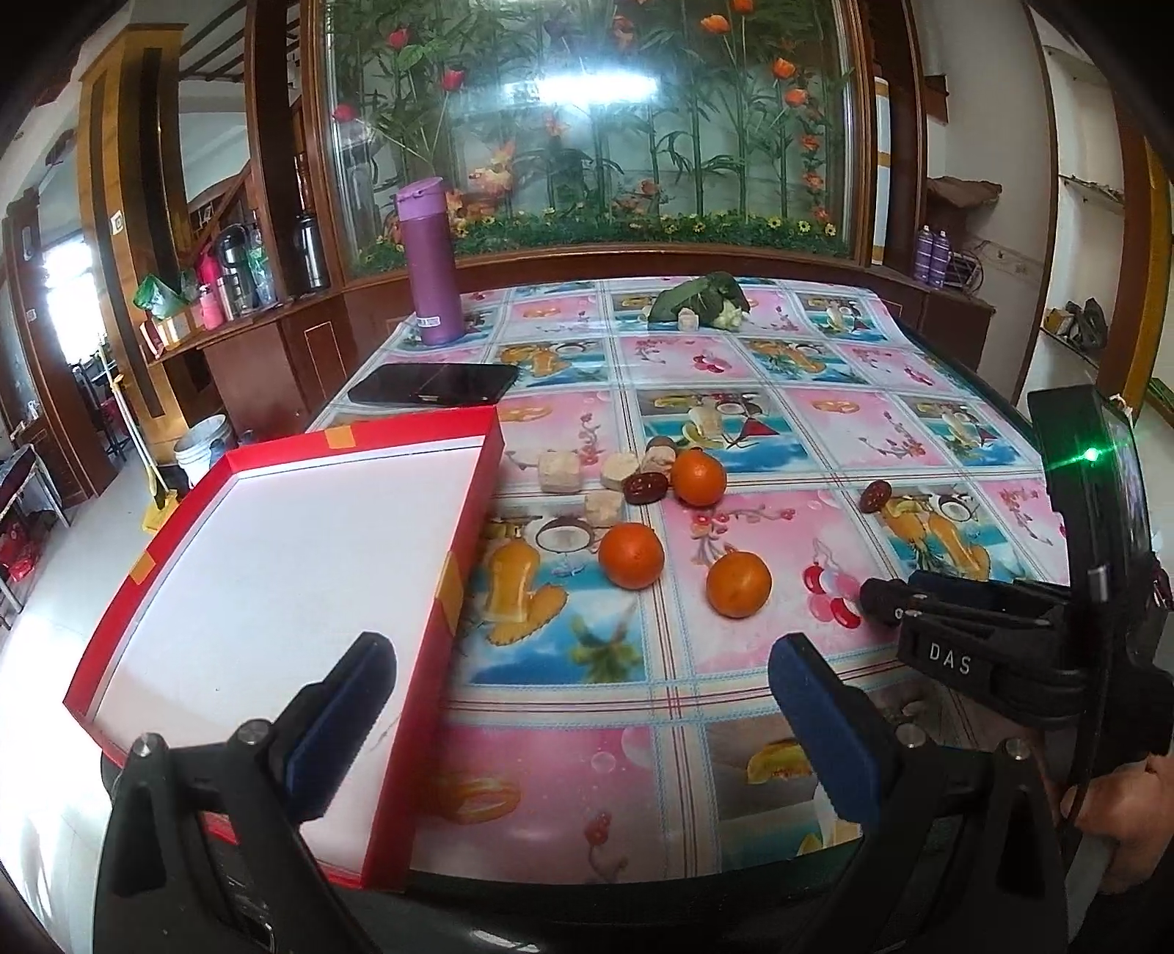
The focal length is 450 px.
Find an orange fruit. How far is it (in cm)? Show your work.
Pixel: (629, 548)
Edges: (613, 526), (648, 585)
Size in the image = sqrt((648 - 613)^2 + (585 - 526)^2) = 69 px
Real size ≈ 3.3 cm
Depth = focal length * real size / size in the image = 450 * 3.3 / 69 = 21.5 cm
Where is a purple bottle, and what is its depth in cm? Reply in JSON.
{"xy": [422, 207], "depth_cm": 42.9}
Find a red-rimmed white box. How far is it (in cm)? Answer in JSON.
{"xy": [307, 541], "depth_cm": 25.3}
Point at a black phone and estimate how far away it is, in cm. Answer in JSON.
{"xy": [393, 385], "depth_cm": 42.0}
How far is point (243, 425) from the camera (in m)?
1.395
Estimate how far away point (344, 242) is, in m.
1.183
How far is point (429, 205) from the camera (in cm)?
43.1
